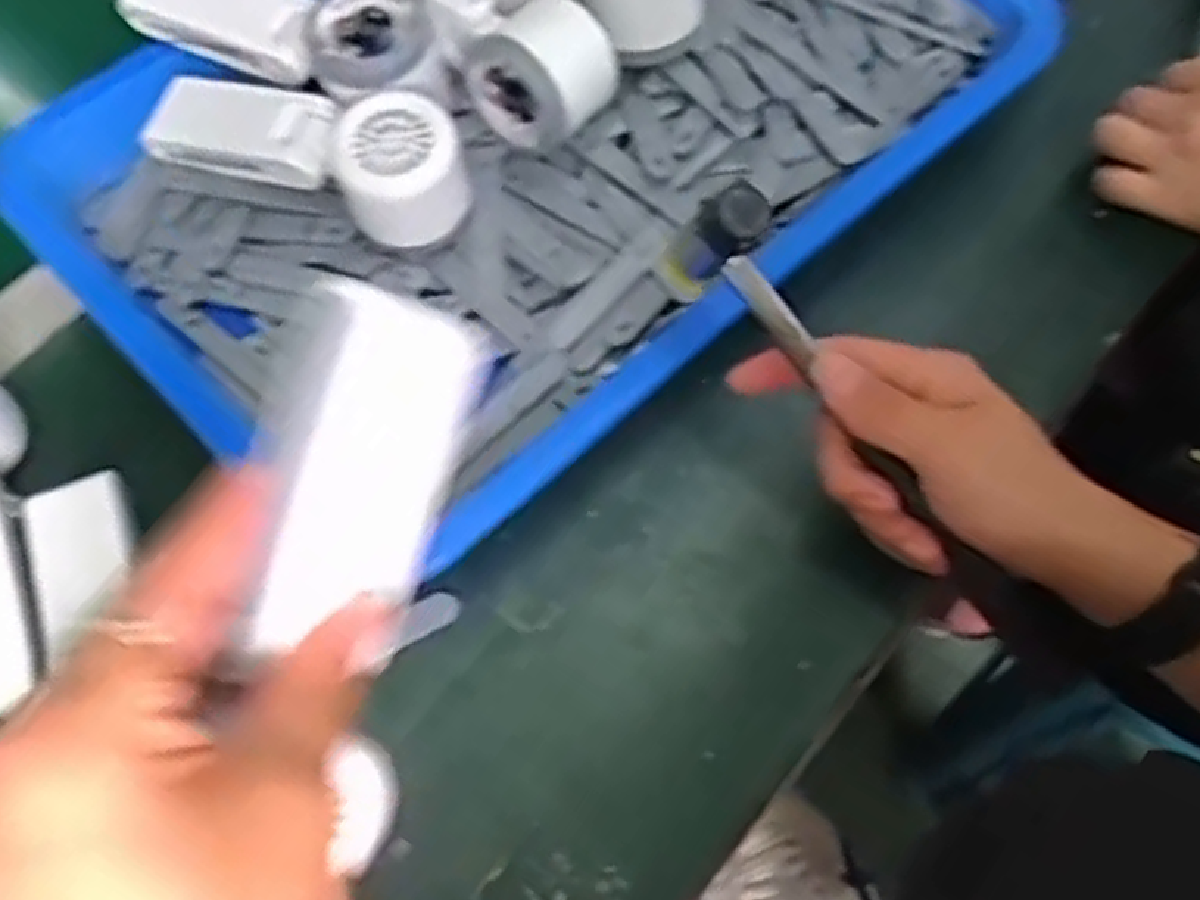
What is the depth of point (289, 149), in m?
0.486
